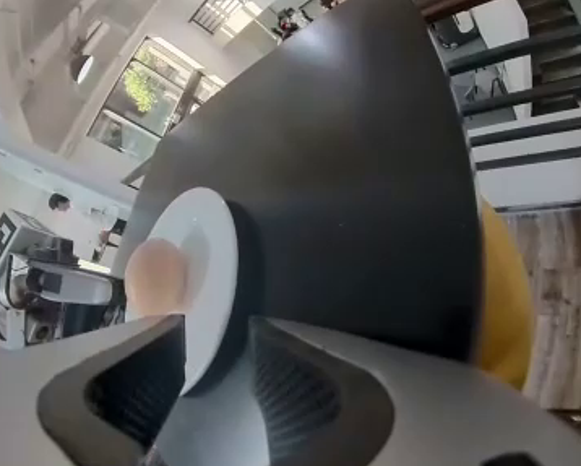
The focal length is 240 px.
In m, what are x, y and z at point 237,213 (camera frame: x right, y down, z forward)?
(-0.041, -0.015, 0.190)

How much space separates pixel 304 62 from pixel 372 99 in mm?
97

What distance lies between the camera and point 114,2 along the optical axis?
2.394 meters

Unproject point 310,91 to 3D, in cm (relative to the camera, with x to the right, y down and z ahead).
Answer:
(2.1, -10.9, 17.9)

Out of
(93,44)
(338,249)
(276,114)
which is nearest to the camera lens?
(338,249)

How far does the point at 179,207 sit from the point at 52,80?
190.00 inches

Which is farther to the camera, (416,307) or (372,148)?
(372,148)

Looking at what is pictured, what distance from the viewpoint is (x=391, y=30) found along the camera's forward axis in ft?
0.457

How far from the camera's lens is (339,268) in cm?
12.6

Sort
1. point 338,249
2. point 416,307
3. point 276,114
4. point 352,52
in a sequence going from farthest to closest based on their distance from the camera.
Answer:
point 276,114, point 352,52, point 338,249, point 416,307

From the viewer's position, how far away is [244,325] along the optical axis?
15.0cm

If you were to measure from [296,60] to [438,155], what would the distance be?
169mm

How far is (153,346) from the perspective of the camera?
0.076 metres

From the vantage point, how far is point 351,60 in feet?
0.520

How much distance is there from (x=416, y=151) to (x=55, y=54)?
5080mm

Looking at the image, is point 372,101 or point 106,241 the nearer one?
point 372,101

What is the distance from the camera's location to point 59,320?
0.585 feet

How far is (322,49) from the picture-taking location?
183mm

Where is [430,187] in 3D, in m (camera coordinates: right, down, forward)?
(0.063, -0.018, 0.108)

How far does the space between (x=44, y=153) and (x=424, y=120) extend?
88.01 inches

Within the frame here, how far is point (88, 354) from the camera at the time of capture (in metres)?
0.056

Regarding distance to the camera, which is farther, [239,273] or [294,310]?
[239,273]
